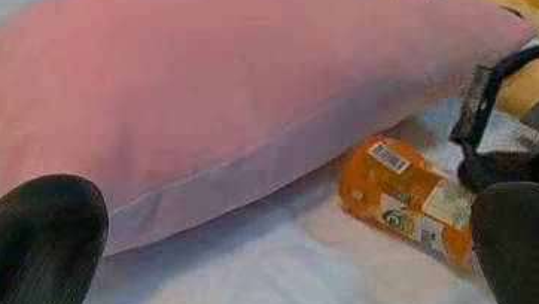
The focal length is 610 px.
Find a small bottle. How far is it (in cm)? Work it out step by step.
Position in the image: (390, 187)
Endpoints: (401, 234), (433, 169)
Span in pixels = sqrt((433 - 401)^2 + (234 - 169)^2) = 72 px
Physical span ≈ 4.5 cm
Depth = focal length * physical span / span in pixels = 610 * 4.5 / 72 = 38.1 cm
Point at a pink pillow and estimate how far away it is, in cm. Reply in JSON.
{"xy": [189, 82], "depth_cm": 34.5}
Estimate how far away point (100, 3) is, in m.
0.378
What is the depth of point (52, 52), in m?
0.352
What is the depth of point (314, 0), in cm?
40.3
